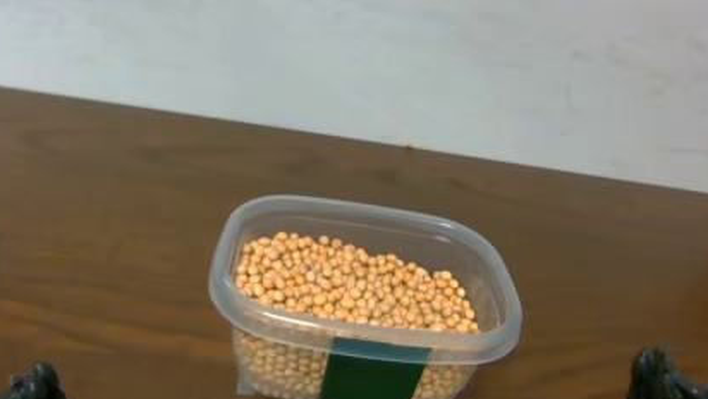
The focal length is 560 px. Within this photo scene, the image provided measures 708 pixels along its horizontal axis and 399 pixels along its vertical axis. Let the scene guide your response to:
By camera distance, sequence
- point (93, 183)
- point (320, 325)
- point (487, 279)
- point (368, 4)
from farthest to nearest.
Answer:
point (368, 4) → point (93, 183) → point (487, 279) → point (320, 325)

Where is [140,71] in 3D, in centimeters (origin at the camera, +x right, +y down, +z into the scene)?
(-22.2, -13.2, 57.6)

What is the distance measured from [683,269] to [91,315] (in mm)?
472

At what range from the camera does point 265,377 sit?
0.921ft

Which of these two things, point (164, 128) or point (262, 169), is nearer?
point (262, 169)

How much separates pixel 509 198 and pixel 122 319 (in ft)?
1.23

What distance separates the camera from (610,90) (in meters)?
0.60

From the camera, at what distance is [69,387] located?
0.907 ft

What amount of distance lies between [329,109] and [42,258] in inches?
12.97

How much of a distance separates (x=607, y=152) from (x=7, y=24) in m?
0.64

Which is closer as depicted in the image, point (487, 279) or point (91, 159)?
point (487, 279)

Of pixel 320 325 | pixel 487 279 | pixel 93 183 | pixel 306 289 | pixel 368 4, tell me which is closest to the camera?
pixel 320 325

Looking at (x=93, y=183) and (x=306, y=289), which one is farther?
(x=93, y=183)

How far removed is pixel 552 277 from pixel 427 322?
19.9 cm

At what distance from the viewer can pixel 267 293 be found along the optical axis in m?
0.28

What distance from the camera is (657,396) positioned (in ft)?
0.27

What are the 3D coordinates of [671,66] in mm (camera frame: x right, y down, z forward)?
(326, -137, 589)

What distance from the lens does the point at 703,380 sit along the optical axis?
14.30 inches

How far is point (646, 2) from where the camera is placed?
21.94 inches

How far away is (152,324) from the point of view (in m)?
0.33

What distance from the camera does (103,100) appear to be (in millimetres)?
588

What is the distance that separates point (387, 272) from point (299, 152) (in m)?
0.27

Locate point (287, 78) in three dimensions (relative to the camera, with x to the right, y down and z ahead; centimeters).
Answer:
(-6.9, -12.5, 58.3)
